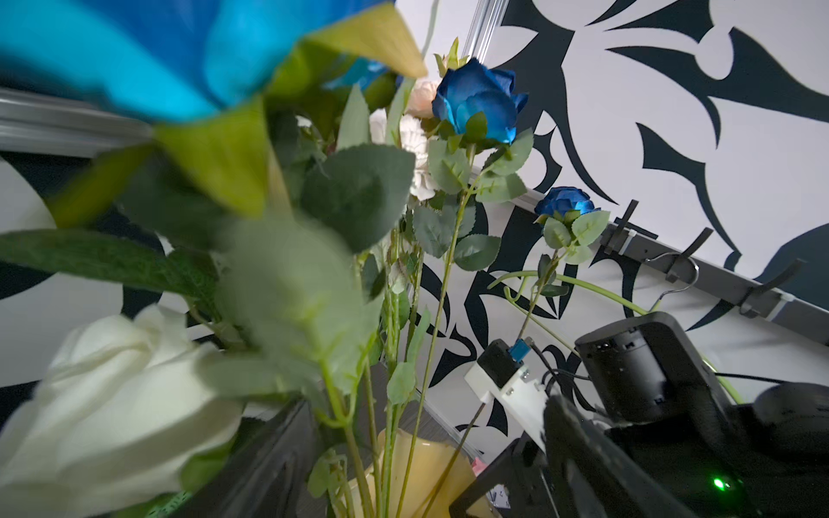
Query: Moving from the yellow vase to the blue bloom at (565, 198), does the horizontal pixel coordinate increase?
A) no
B) yes
Result: B) yes
Query: Of the yellow vase or the blue bloom, which would a left-moving sweep hit last?
A) the yellow vase
B) the blue bloom
Result: A) the yellow vase
Query: If the two objects were slid sideways until they lined up along the camera's line of sight, which would block the other from view, the leaf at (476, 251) or the blue bloom?
A) the leaf
B) the blue bloom
Result: A) the leaf
Query: Towing the leaf and the blue bloom away from the lens together, is the blue bloom the trailing one?
A) no
B) yes
Result: A) no
Query: Which is safer from a crop that removes the bottom part of the photo, the leaf or the yellow vase?
A) the leaf
B) the yellow vase
Result: A) the leaf
